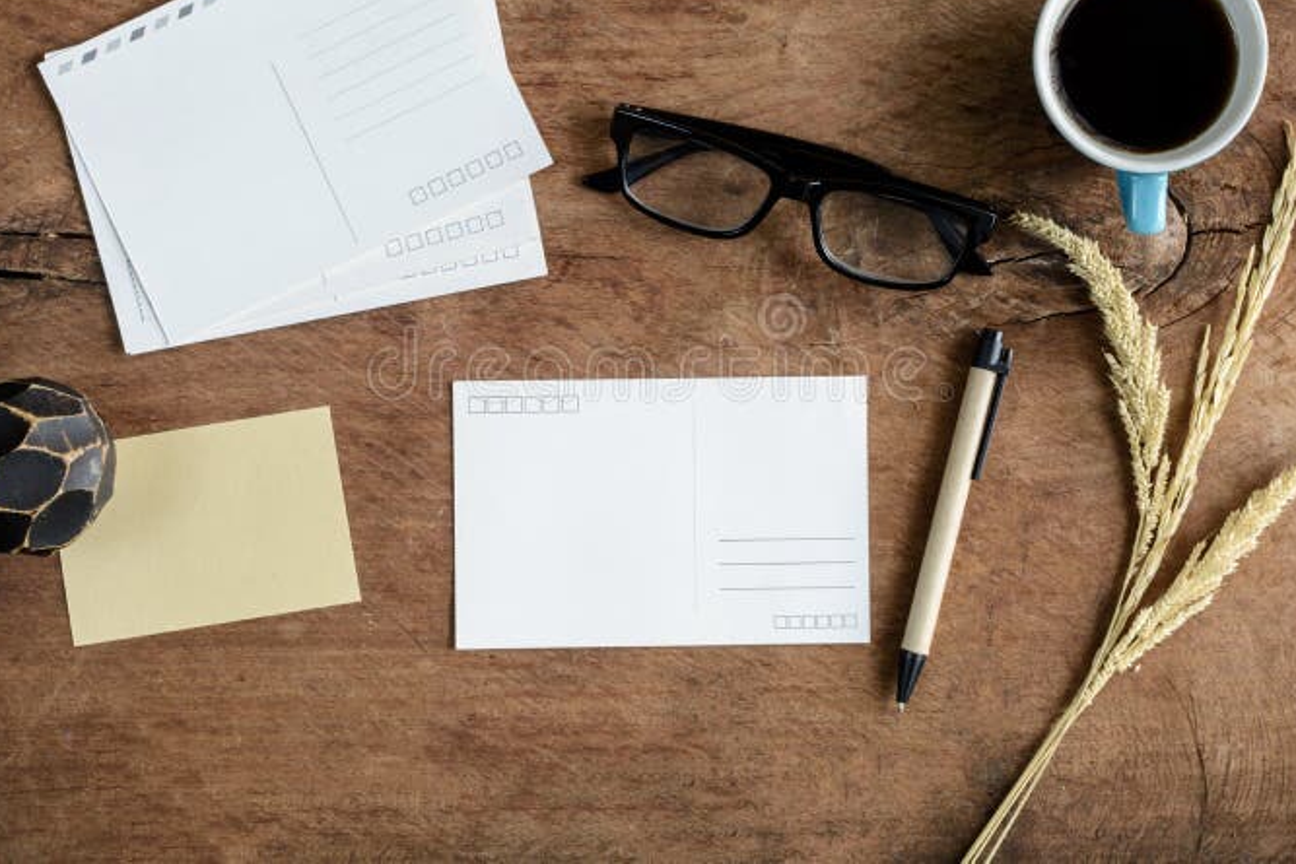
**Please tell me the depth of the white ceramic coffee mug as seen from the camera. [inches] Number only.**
19.0

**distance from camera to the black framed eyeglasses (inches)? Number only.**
20.2

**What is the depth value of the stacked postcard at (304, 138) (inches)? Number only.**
20.5

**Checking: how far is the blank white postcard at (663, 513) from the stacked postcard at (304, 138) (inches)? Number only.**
7.4

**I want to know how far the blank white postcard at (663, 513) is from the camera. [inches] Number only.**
20.8

